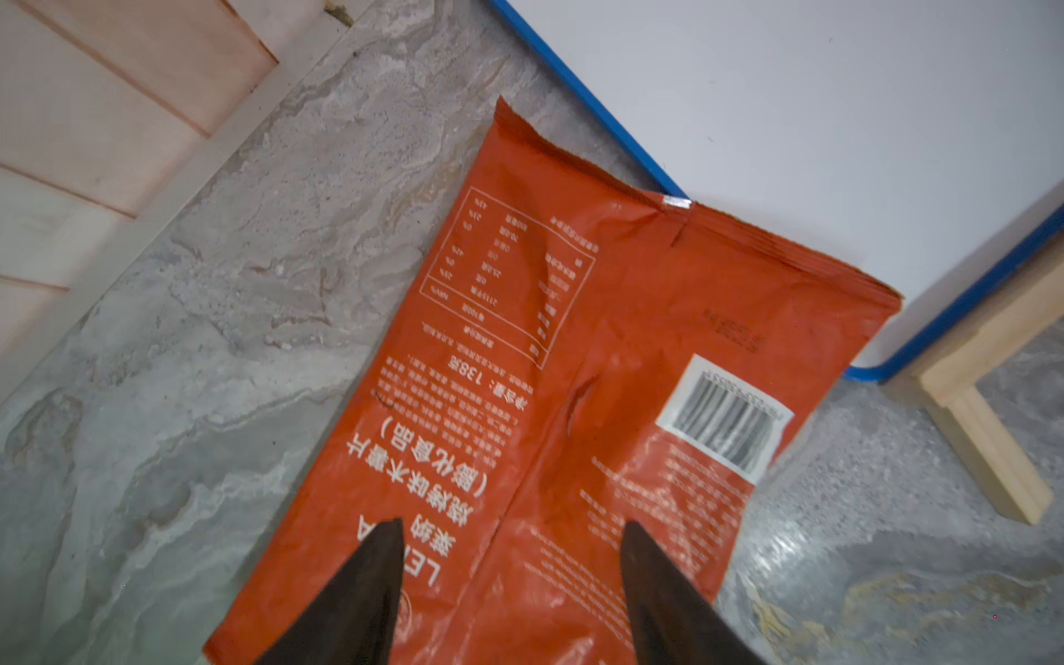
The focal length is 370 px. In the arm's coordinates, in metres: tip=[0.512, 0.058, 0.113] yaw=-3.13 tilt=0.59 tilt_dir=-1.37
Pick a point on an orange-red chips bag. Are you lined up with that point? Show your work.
Orange-red chips bag: pixel (618, 344)
Spot straight below the gripper: (536, 460)
Offset right in the image ≈ 0.038 m
Offset up in the image ≈ 0.052 m
Image right, in the arm's axes = (cos(yaw), sin(yaw)) = (cos(-3.13), sin(-3.13)) = (-1.000, -0.012)
Image up, in the arm's axes = (-sin(yaw), cos(yaw)) = (0.012, -1.000)
Move = offset right × image right + offset up × image up = 0.038 × (-1.000, -0.012) + 0.052 × (0.012, -1.000) = (-0.037, -0.052) m
Goal = tip + move = (0.512, 0.058) + (-0.037, -0.052) = (0.475, 0.006) m
Distance to move = √((-0.037)² + (-0.052)²) = 0.064 m
Lined up (within 0.02 m)? 0.064 ≥ 0.02, so no
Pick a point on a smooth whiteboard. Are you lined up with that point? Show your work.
Smooth whiteboard: pixel (859, 123)
Spot straight below the gripper: (536, 460)
Offset right in the image ≈ 0.150 m
Offset up in the image ≈ 0.147 m
Image right, in the arm's axes = (cos(yaw), sin(yaw)) = (cos(-3.13), sin(-3.13)) = (-1.000, -0.012)
Image up, in the arm's axes = (-sin(yaw), cos(yaw)) = (0.012, -1.000)
Move = offset right × image right + offset up × image up = 0.150 × (-1.000, -0.012) + 0.147 × (0.012, -1.000) = (-0.148, -0.149) m
Goal = tip + move = (0.512, 0.058) + (-0.148, -0.149) = (0.364, -0.091) m
Distance to move = √((-0.148)² + (-0.149)²) = 0.210 m
Lined up (within 0.02 m)? 0.210 ≥ 0.02, so no
